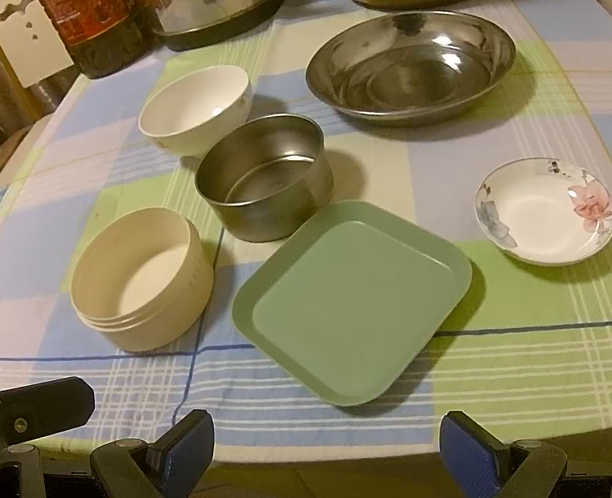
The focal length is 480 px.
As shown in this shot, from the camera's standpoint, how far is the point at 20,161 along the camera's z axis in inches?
57.14

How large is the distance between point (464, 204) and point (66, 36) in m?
0.710

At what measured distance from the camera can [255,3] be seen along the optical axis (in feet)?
2.241

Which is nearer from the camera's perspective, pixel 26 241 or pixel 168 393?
pixel 168 393

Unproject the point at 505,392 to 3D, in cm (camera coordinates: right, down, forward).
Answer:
(11.8, 8.3, 26.5)

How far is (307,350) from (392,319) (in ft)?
0.196

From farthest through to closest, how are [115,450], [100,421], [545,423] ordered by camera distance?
[100,421] > [545,423] > [115,450]

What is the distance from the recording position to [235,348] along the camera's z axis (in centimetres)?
34.4

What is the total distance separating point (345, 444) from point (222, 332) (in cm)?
13.1

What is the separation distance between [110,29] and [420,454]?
0.769m

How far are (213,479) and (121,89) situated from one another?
614 millimetres

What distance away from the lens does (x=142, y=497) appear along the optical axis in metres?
0.069

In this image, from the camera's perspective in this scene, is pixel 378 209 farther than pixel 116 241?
No

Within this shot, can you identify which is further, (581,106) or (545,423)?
(581,106)

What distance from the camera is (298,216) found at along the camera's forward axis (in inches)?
15.22

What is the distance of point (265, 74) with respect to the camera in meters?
0.591

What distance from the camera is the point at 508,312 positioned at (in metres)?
0.297

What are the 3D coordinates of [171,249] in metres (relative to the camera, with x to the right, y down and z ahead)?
(-0.123, -0.001, 0.436)

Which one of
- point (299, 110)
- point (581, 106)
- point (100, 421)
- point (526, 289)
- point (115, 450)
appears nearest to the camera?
point (115, 450)

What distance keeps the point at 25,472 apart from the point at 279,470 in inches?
9.49

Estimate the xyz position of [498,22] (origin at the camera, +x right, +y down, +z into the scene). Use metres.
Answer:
(0.235, -0.289, 0.534)

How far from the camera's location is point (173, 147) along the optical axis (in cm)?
47.2

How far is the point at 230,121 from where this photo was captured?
0.469m
